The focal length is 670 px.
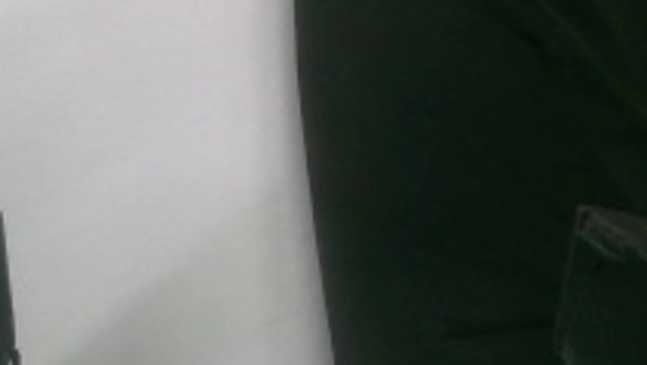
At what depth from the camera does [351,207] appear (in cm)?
17.7

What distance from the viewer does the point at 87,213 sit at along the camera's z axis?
0.151m

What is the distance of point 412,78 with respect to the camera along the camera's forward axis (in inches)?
8.34

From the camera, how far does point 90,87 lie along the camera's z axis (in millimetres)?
169

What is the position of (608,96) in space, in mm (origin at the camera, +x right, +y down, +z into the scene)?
(91, -28, 234)

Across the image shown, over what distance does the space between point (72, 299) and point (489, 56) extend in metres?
0.154

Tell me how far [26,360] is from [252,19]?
11.7cm

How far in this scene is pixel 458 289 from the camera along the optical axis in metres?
0.176

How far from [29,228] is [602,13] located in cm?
21.2

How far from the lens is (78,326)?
137 mm

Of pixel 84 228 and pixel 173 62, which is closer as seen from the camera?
pixel 84 228

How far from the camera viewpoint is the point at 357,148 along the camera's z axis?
0.619 ft

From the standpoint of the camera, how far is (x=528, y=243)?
0.193 metres

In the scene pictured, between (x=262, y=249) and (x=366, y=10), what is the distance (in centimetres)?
9.6

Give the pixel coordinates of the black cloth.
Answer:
[547,62]

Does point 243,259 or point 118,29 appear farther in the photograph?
point 118,29

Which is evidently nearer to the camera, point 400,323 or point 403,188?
point 400,323

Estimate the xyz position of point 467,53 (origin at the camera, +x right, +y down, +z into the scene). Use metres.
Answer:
(0.045, -0.041, 0.225)
